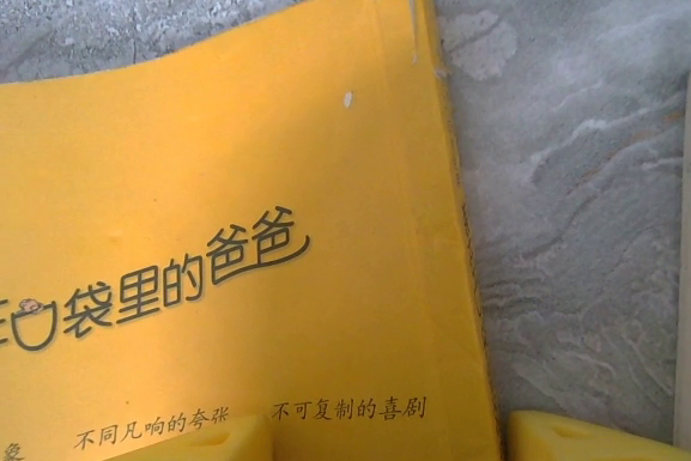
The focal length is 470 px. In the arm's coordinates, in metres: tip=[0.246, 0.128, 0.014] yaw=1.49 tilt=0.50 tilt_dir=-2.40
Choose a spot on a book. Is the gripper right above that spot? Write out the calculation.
Book: pixel (235, 229)
Where the gripper would land: (390, 433)
Gap right in the picture ≈ -0.028 m
Gap up in the picture ≈ 0.041 m
Picture right, in the arm's axes = (cos(yaw), sin(yaw)) = (cos(1.49), sin(1.49)) = (0.081, 0.997)
Picture up, in the arm's axes = (-sin(yaw), cos(yaw)) = (-0.997, 0.081)
Move = gap right * picture right + gap up * picture up = -0.028 * (0.081, 0.997) + 0.041 * (-0.997, 0.081) = (-0.043, -0.025) m
New position = tip + move = (0.246, 0.128) + (-0.043, -0.025) = (0.203, 0.103) m
Length of the move = sqrt((-0.043)^2 + (-0.025)^2) = 0.050 m
Lined up (within 0.02 m)? 0.050 >= 0.02, so no
